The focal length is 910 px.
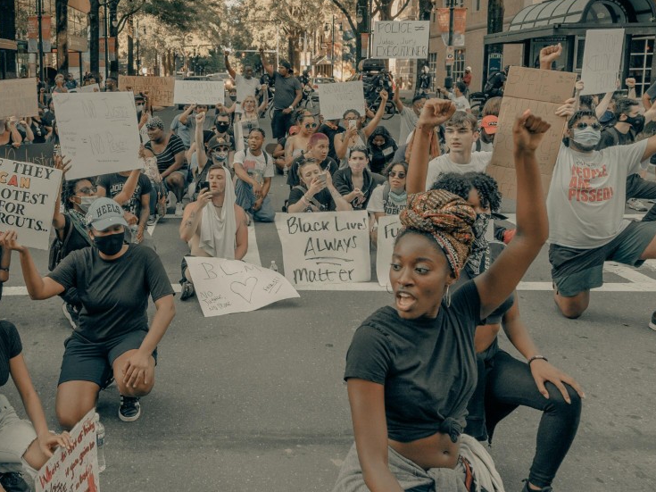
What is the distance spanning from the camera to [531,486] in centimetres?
421

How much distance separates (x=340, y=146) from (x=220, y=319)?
526cm

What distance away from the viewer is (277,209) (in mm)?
13964

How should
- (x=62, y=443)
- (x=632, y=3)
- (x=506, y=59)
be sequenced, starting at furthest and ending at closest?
(x=506, y=59), (x=632, y=3), (x=62, y=443)

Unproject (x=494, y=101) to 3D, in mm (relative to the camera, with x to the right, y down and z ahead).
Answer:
(2049, -1779, 11308)

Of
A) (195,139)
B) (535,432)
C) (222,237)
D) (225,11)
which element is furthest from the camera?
(225,11)

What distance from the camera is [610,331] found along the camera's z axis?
7329 mm

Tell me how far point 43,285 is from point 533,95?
362cm

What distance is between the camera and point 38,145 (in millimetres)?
11299

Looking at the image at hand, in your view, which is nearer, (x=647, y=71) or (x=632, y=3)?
(x=632, y=3)

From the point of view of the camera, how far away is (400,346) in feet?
9.43

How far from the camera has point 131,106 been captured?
8.67 metres

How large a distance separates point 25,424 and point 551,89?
4146 millimetres

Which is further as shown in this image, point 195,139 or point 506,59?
point 506,59

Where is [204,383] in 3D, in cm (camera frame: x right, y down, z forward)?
(-85, 94, 616)

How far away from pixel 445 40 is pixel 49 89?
13.3 meters

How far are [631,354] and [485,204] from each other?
284 centimetres

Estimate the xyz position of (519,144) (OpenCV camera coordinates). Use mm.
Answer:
(627, -333, 3007)

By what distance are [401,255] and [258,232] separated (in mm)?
8881

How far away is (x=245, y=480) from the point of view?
463 cm

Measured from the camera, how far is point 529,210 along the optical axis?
10.4 feet

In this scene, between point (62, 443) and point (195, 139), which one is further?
point (195, 139)

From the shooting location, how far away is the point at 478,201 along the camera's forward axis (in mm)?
4405
